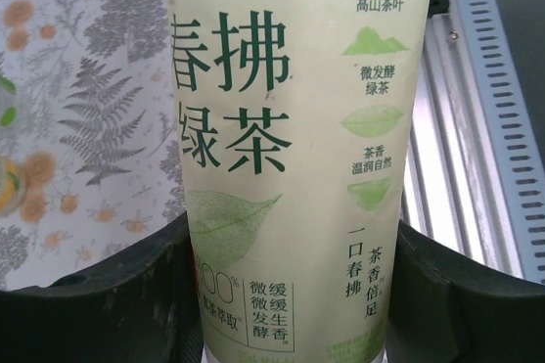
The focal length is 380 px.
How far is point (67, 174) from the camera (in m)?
0.400
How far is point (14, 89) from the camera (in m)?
0.408
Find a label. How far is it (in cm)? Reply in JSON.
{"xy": [297, 42], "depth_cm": 6.7}
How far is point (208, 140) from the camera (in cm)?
7.7
